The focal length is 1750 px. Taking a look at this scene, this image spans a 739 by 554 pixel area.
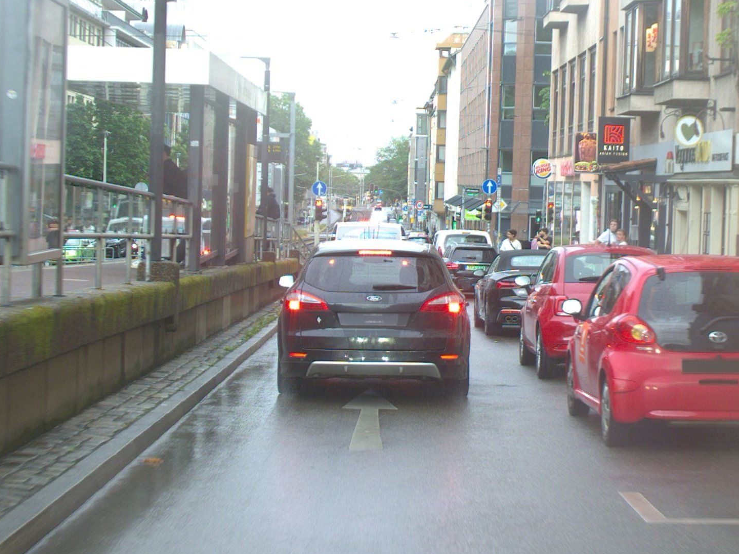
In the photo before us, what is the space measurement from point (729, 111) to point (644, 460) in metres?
17.0

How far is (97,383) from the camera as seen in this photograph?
13354 mm

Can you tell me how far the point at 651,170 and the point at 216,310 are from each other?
15.0 m

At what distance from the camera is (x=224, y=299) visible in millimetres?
21868

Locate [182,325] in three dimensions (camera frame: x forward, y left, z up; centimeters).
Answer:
(1824, 194, -50)

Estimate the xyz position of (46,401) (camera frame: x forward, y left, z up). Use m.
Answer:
(11.45, 2.10, -0.80)

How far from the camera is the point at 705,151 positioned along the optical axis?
93.6ft

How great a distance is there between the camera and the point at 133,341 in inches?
596

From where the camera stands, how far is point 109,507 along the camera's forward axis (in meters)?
10.1

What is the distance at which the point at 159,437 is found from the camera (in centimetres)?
1250

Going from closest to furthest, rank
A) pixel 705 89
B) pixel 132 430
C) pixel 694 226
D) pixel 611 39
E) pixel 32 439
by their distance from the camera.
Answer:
1. pixel 32 439
2. pixel 132 430
3. pixel 705 89
4. pixel 694 226
5. pixel 611 39

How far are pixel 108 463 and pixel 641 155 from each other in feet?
92.0

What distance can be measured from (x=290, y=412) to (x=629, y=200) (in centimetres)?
2672

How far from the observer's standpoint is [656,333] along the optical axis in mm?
12805

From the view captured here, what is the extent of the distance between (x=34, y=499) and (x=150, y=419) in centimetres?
406

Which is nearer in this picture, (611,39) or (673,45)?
(673,45)

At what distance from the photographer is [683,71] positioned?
30320mm

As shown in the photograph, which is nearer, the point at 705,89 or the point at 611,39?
the point at 705,89

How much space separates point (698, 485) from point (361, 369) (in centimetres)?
448

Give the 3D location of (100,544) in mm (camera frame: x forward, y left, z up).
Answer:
(8808, 1341, -1325)

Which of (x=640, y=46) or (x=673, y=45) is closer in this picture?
(x=673, y=45)

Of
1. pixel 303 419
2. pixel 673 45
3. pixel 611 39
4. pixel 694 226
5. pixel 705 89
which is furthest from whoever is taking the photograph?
pixel 611 39

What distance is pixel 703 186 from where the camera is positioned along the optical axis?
30410 millimetres
